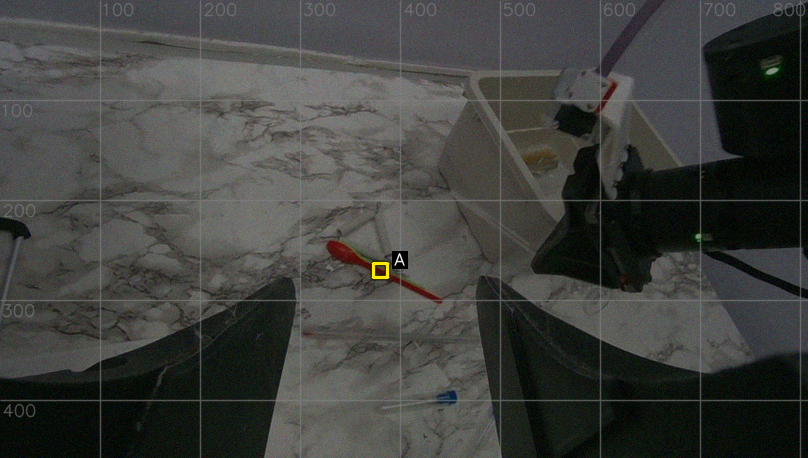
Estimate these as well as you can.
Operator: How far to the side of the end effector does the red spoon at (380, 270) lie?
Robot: 2.2 centimetres left or so.
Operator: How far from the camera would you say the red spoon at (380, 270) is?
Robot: Somewhere near 46.5 centimetres.
